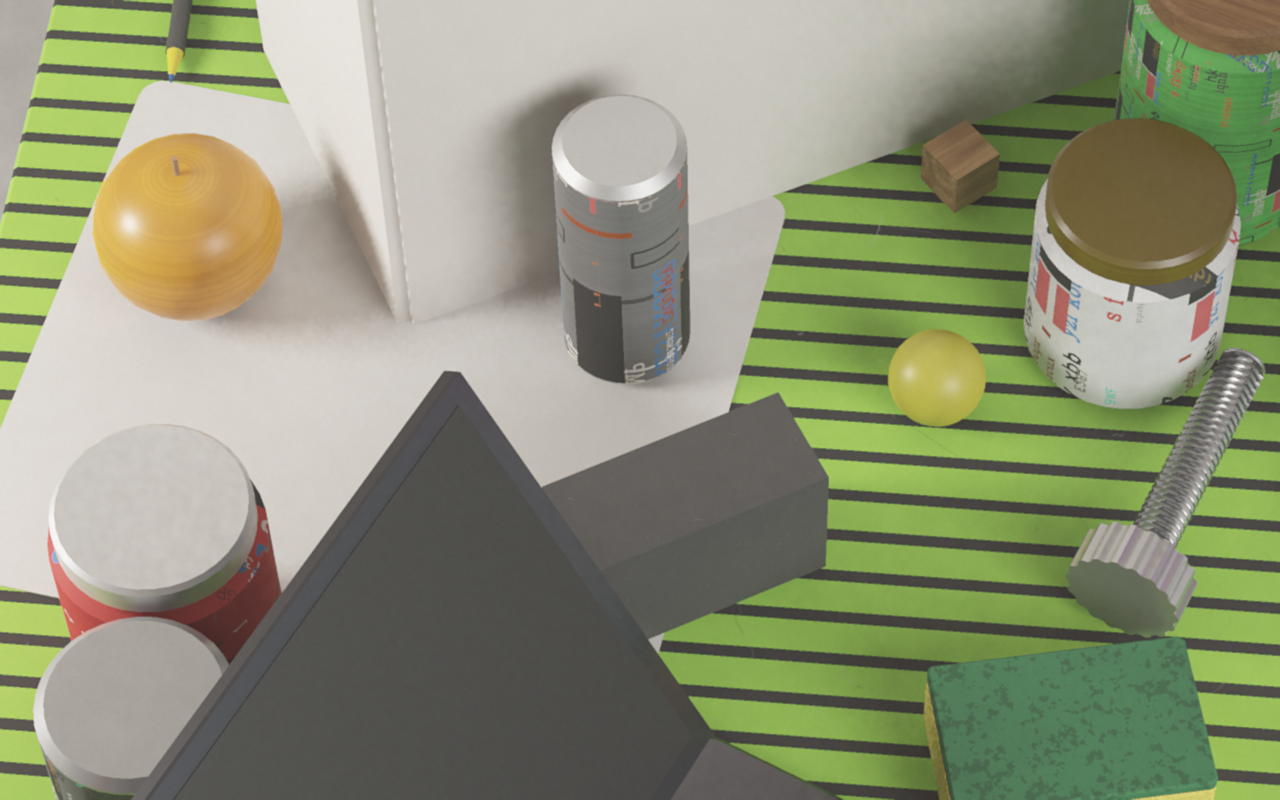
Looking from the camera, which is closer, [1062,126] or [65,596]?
[65,596]

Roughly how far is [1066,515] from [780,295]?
0.160 meters

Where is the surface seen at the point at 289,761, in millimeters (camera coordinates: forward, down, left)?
(1335, 125, 121)

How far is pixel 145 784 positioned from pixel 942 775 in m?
0.333

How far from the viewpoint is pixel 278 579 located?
1489 mm

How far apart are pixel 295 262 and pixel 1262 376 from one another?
410mm

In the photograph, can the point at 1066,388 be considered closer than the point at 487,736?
No

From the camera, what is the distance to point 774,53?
5.187 feet

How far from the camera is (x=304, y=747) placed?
4.396 feet

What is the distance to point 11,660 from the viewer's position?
1.538m

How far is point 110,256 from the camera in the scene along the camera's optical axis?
1589mm

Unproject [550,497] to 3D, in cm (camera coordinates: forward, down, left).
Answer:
(149.7, 3.8, 3.5)

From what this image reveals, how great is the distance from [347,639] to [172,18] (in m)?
0.454

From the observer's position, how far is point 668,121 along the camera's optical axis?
1.514m

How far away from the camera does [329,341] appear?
5.321 ft

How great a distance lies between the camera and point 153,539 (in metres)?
1.431

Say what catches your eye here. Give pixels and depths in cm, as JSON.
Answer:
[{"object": "ball", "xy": [937, 377], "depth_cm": 156.2}]

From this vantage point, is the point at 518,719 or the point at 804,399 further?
the point at 804,399
